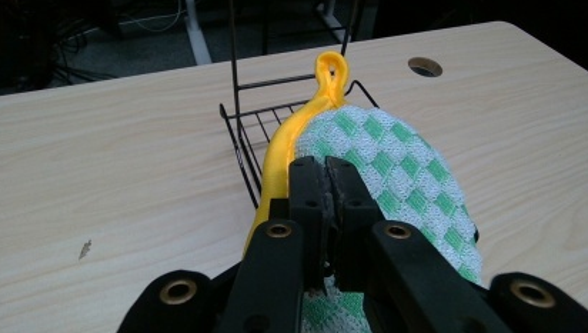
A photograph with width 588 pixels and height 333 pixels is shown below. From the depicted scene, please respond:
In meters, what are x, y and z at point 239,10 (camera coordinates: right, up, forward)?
(-0.314, 0.888, 1.754)

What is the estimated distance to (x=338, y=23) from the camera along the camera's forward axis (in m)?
1.68

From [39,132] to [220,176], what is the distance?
0.638 feet

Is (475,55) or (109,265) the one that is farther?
(475,55)

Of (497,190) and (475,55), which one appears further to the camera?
(475,55)

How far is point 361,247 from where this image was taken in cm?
8.0

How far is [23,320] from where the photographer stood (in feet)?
0.68

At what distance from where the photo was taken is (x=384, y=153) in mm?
138

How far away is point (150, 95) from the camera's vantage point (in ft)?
1.17

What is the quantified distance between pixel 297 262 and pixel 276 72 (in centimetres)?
37.4

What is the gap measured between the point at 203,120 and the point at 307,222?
0.29 meters

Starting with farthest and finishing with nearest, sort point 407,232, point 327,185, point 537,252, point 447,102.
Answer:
point 447,102 → point 537,252 → point 327,185 → point 407,232

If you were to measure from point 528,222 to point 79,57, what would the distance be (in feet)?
5.61

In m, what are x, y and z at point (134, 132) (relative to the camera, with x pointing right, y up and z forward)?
(-0.167, 0.036, 0.321)

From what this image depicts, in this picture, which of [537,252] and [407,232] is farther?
[537,252]

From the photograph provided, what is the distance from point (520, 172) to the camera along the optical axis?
0.34 metres

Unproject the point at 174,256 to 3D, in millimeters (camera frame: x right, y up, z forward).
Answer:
(-95, -72, 245)

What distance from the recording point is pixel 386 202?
126mm

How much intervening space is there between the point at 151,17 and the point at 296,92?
161.5 cm

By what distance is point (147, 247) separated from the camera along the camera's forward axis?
24.7 cm

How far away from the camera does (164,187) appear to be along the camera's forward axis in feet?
0.93

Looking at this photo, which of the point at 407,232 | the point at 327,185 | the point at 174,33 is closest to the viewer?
the point at 407,232

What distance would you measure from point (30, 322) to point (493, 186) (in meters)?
0.41
